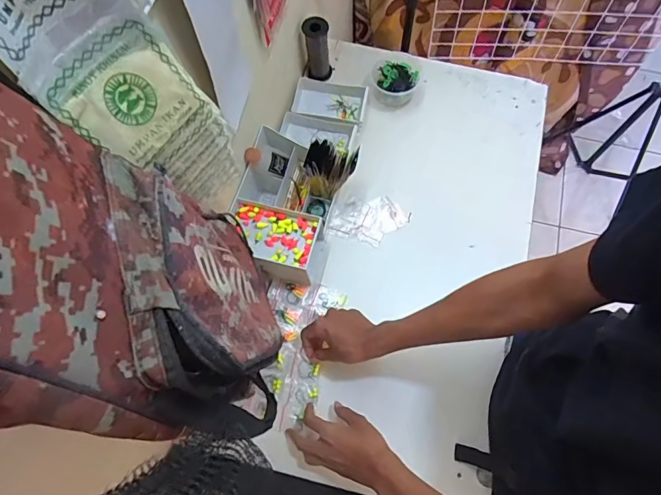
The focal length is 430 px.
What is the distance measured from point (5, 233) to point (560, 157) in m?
1.696

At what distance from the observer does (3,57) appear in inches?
10.30

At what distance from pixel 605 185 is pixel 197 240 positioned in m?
1.669

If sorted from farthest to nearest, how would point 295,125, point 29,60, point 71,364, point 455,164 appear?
point 455,164 > point 295,125 > point 29,60 > point 71,364

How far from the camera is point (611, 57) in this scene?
110.2 cm

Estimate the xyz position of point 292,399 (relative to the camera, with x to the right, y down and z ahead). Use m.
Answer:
(-0.058, 0.238, 0.675)

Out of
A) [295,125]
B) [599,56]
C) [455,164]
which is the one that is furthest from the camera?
[599,56]

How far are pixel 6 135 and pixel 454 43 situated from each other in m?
1.177

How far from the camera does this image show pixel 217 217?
405mm

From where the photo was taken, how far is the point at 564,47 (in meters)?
1.113

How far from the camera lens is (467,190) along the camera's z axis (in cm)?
98.2

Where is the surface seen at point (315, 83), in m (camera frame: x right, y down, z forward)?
(-0.028, -0.323, 0.841)

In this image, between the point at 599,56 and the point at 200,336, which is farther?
the point at 599,56

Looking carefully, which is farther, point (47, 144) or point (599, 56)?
point (599, 56)

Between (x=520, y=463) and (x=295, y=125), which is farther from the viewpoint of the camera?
(x=295, y=125)

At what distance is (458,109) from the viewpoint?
0.870m

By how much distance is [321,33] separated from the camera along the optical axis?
770 mm

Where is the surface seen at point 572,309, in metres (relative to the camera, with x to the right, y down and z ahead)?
(0.228, 0.058, 0.383)

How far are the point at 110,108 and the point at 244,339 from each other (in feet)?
0.650

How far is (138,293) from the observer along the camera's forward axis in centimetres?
23.8

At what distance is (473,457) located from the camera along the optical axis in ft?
2.002

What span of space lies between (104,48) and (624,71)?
1.336 metres

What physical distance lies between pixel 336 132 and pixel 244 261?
46.4 cm
